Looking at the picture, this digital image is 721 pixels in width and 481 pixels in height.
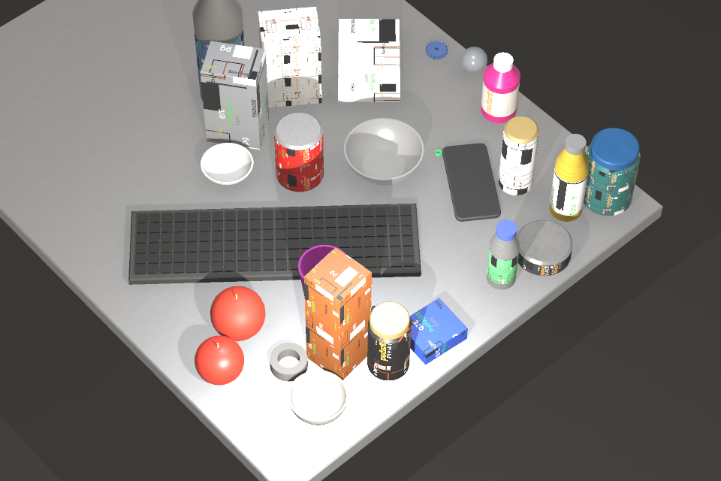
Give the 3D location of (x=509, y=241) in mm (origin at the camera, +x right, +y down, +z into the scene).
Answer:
(215, 2, 2702)

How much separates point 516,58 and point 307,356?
171.5cm

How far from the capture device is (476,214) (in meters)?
2.857

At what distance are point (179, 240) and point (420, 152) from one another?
39.6 cm

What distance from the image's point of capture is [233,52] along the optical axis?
284.3 cm

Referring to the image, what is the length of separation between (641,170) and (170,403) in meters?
1.150

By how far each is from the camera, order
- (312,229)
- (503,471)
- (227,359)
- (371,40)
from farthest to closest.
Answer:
(503,471)
(371,40)
(312,229)
(227,359)

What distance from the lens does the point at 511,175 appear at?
2848mm

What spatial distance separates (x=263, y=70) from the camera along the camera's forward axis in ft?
9.373

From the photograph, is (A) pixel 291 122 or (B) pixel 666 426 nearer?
(A) pixel 291 122

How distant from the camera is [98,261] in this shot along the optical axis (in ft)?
9.220

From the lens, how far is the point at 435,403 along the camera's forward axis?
370.9cm

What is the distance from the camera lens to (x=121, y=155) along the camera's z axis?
9.622ft

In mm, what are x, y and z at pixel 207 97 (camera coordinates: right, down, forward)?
(-233, -218, 2864)

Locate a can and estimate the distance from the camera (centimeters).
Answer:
(518, 155), 280.8 centimeters

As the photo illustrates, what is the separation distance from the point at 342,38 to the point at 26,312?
112.8cm

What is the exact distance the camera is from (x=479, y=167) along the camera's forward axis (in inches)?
114.66

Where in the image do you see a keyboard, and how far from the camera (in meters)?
(269, 242), 2.813 meters

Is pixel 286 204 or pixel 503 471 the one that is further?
pixel 503 471
